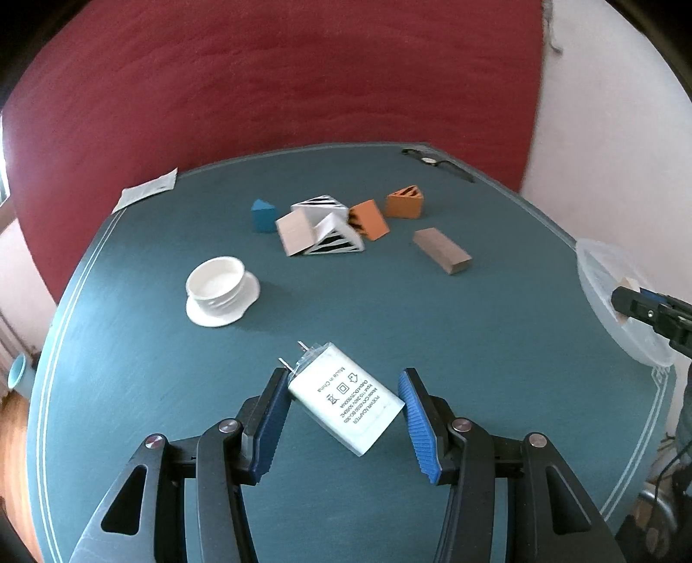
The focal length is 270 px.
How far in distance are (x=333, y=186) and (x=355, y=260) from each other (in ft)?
0.594

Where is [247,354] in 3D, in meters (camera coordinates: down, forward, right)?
(0.033, 0.172, -0.068)

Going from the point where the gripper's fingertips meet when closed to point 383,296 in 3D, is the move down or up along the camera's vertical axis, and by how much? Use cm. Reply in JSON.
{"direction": "up", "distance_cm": 4.2}

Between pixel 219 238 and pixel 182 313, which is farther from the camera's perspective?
pixel 219 238

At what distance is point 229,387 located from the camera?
0.504 ft

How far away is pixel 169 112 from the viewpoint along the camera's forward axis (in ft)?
1.142

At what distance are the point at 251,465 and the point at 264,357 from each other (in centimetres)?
11.1

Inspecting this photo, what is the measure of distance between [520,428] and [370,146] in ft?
1.968

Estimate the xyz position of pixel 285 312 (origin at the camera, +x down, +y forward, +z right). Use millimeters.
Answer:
(5, 198, -46)

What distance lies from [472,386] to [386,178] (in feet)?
1.144

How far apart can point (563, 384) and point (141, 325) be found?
1.165 ft

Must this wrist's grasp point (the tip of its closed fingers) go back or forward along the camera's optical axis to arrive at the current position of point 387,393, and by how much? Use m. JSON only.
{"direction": "back", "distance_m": 0.027}

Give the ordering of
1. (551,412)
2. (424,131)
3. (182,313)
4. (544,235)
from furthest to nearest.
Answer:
(424,131), (544,235), (182,313), (551,412)

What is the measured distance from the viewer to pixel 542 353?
0.580 ft

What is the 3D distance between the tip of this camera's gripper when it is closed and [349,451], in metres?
0.045

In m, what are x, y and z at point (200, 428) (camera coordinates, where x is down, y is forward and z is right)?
(0.075, 0.133, -0.089)

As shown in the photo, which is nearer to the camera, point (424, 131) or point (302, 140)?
point (302, 140)

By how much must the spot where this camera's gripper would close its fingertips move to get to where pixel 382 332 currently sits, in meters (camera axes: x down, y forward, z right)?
(-0.016, 0.058, 0.025)

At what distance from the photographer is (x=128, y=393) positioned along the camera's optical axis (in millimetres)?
139

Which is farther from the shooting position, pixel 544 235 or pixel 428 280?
pixel 544 235

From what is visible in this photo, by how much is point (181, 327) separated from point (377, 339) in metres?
0.152

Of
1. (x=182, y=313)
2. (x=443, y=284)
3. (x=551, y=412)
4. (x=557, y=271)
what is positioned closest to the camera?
(x=551, y=412)

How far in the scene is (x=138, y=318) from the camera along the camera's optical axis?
0.186m

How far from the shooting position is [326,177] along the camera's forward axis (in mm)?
386

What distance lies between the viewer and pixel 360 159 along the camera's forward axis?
1.502 ft

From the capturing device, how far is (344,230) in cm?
24.3

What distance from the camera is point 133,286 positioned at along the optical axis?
0.697ft
